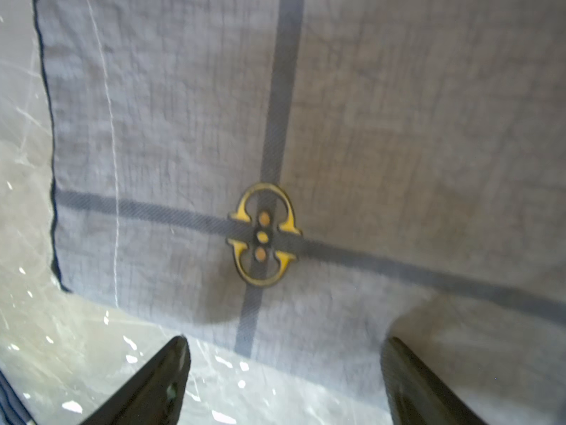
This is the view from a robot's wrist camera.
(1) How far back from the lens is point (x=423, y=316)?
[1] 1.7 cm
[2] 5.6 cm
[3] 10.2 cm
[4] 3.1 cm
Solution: 3
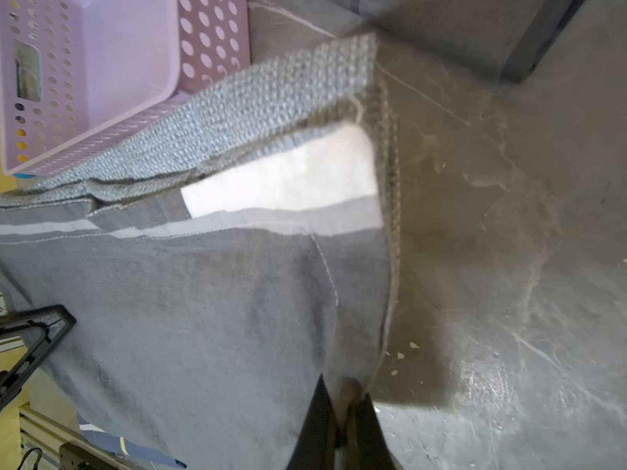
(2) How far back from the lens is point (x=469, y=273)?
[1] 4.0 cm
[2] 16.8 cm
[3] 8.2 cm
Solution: 2
